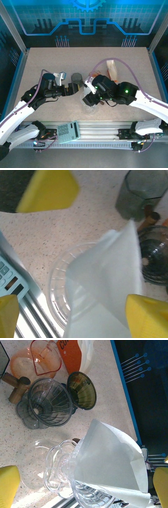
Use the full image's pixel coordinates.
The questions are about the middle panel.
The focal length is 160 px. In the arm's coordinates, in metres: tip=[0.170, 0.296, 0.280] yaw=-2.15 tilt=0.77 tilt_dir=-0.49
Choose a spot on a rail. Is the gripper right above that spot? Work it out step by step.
Rail: pixel (33, 311)
Spot straight below the gripper: (82, 296)
Error right in the picture ≈ -0.107 m
Error up in the picture ≈ -0.030 m
Picture right, in the arm's axes = (cos(yaw), sin(yaw)) = (cos(-2.15), sin(-2.15)) = (-0.547, -0.837)
Picture up, in the arm's axes = (-sin(yaw), cos(yaw)) = (0.837, -0.547)
Move = error right · picture right + error up · picture up = -0.107 · (-0.547, -0.837) + (-0.030) · (0.837, -0.547) = (0.033, 0.106) m
Goal = tip + move = (0.170, 0.296) + (0.033, 0.106) = (0.203, 0.402) m
Length of the move = √(0.033² + 0.106²) = 0.111 m
Lined up (within 0.02 m)? 0.111 ≥ 0.02, so no
